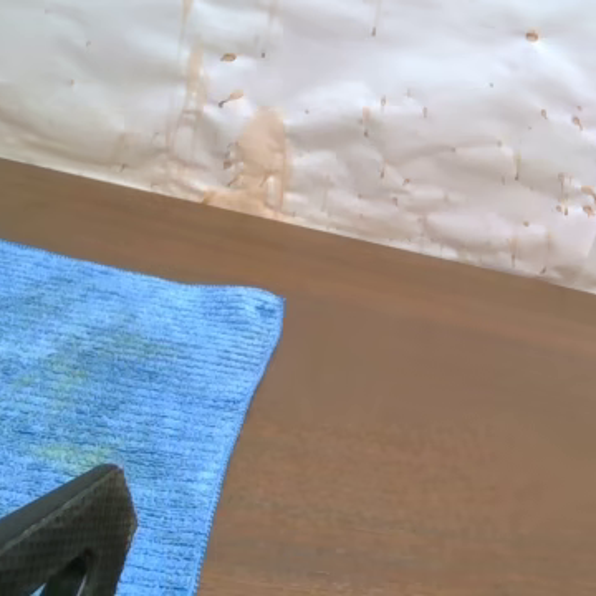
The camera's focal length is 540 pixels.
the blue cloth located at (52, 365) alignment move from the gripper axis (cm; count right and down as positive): [-21.3, 10.8]
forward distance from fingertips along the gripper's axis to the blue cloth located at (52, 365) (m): 0.191
